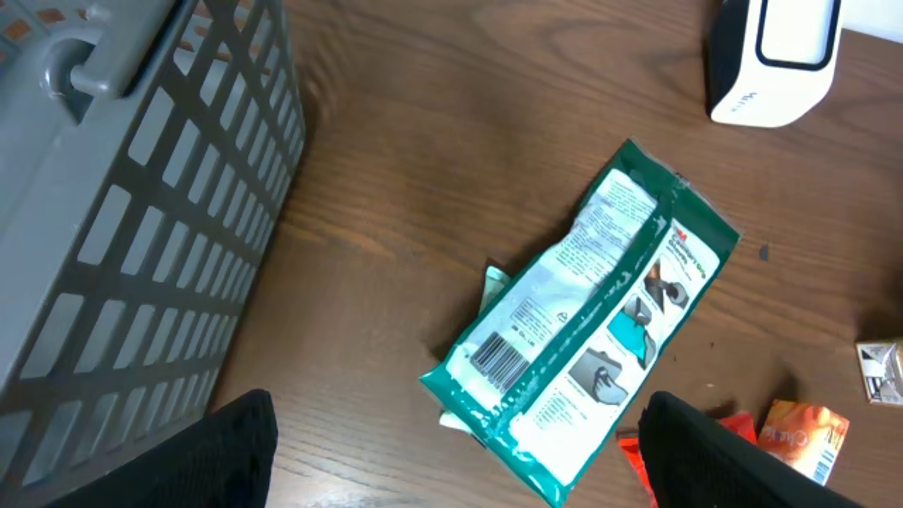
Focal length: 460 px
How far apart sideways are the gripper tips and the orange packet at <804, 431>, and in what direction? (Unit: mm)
right: 271 millimetres
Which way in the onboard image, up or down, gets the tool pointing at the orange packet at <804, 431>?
down
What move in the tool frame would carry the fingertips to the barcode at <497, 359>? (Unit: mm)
right: 31 millimetres; down: 146 millimetres; forward: 199 millimetres
